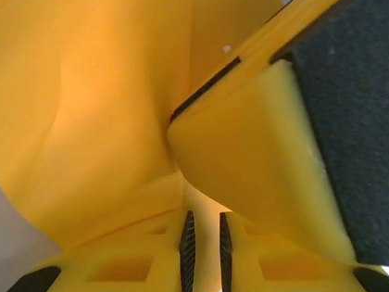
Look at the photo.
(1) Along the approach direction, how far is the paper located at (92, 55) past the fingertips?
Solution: The paper located at (92, 55) is 1.5 cm ahead.
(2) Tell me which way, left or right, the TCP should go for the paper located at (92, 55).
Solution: Left, judging by the image.
